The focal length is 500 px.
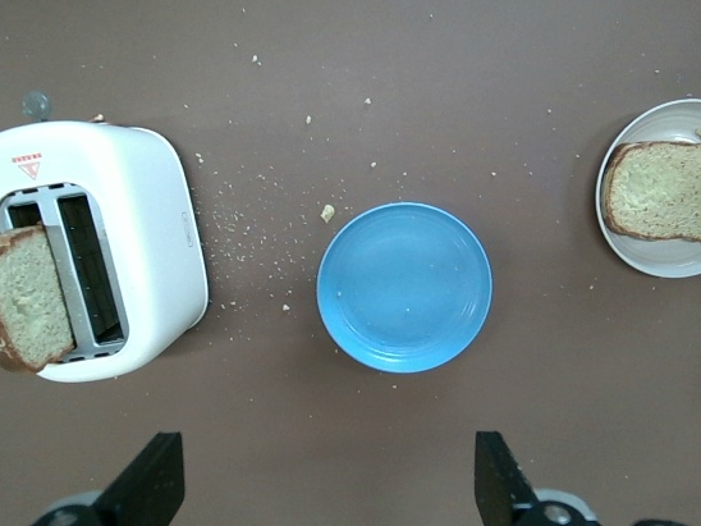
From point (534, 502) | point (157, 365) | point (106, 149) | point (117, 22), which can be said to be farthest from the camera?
point (157, 365)

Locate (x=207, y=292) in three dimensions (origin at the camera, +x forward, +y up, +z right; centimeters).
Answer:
(57.3, -3.4, -16.4)

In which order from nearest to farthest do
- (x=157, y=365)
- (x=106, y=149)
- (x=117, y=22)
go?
(x=106, y=149) < (x=117, y=22) < (x=157, y=365)

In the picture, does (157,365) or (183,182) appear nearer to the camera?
(183,182)

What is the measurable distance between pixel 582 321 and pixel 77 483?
65.9cm

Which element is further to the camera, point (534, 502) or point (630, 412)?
point (630, 412)

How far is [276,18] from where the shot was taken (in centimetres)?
52.8

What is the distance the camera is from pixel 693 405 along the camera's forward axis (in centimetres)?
61.0

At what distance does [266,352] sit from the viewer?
1.965 ft

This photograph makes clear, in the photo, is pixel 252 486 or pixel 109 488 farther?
pixel 252 486

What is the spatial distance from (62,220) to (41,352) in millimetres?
107

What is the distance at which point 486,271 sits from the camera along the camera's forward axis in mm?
557

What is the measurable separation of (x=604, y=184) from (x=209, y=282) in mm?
465

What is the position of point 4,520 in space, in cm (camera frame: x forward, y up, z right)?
(64.1, -32.6, -43.9)

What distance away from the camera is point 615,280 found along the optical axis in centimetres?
58.1

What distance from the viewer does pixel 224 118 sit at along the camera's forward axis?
0.55 meters

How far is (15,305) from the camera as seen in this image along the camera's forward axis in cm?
37.1

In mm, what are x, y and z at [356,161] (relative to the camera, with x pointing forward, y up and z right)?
(556, 114, 7)

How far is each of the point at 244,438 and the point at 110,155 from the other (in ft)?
1.24

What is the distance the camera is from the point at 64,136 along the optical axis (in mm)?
396

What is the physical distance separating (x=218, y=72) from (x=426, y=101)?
0.23m

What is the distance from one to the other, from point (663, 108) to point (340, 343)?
0.45 m

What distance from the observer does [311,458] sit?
2.052ft
